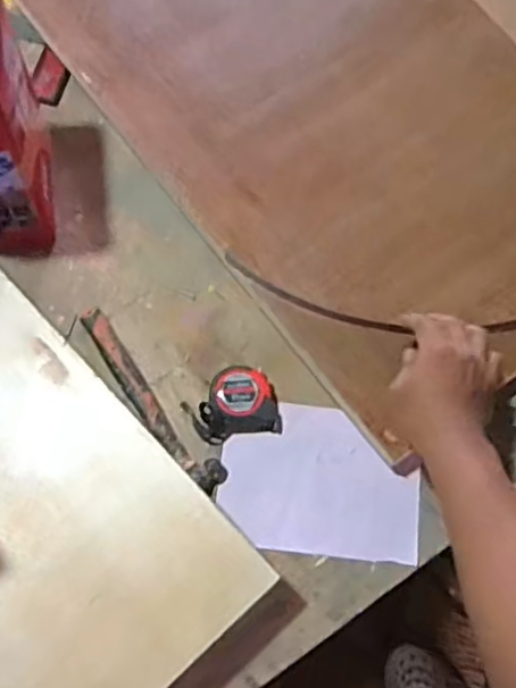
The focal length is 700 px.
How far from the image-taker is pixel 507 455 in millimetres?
761

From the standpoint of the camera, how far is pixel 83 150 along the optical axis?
2.905 ft

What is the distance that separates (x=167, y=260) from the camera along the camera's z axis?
832 mm

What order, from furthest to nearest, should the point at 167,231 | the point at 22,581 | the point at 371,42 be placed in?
the point at 371,42 > the point at 167,231 > the point at 22,581

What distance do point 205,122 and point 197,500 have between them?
0.48m

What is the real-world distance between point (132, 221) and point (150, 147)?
0.318ft

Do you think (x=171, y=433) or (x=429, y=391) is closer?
(x=429, y=391)

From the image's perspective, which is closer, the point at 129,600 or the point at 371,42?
the point at 129,600

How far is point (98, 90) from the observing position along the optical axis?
905mm

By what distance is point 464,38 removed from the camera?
0.96 m

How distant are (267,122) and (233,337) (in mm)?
280

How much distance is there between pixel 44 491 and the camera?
63.6cm

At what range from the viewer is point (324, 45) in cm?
93.9

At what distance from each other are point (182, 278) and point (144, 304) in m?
0.05

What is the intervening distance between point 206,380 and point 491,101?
50.7cm

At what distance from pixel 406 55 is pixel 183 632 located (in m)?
0.76

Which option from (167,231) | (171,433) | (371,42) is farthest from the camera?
(371,42)

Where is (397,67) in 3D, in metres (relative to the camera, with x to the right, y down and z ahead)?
(0.176, -0.350, 0.935)

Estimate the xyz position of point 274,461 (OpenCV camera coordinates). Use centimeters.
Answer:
(1.7, 12.9, 74.8)

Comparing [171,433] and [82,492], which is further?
[171,433]

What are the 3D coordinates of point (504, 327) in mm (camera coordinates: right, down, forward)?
(273, -16, 793)

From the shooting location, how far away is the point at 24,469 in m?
0.64

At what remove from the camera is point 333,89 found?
91.7 cm
